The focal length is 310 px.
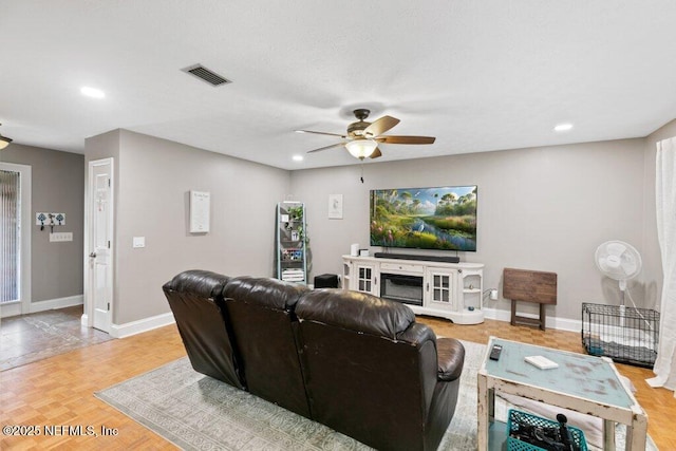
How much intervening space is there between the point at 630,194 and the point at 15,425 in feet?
21.3

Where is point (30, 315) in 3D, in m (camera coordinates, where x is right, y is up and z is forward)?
(-4.65, -1.36, 4.72)

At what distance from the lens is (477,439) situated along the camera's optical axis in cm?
188

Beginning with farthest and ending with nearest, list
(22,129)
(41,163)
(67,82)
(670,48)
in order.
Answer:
(41,163), (22,129), (67,82), (670,48)

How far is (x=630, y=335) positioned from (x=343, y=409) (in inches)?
162

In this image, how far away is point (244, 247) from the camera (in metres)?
5.62

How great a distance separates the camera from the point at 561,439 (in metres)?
1.67

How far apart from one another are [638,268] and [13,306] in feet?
27.3

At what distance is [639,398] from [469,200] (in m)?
2.95

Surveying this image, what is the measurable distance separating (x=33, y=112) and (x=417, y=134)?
13.9ft

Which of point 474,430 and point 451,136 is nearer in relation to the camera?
point 474,430

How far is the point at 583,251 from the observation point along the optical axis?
13.8ft

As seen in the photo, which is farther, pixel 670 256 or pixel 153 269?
pixel 153 269

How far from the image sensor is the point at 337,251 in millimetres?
6156

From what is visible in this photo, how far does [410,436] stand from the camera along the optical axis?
168cm

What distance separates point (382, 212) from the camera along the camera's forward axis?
5578 mm

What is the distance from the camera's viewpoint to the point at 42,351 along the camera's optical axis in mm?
3436

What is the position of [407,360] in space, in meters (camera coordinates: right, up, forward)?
(0.33, -0.65, 1.51)

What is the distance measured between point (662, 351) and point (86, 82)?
5620 millimetres

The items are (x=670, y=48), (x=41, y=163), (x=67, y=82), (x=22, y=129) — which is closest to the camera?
(x=670, y=48)

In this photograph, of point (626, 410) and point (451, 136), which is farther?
point (451, 136)

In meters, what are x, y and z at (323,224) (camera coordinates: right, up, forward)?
(-0.29, 0.02, 6.30)

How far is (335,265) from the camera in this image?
6.20 metres
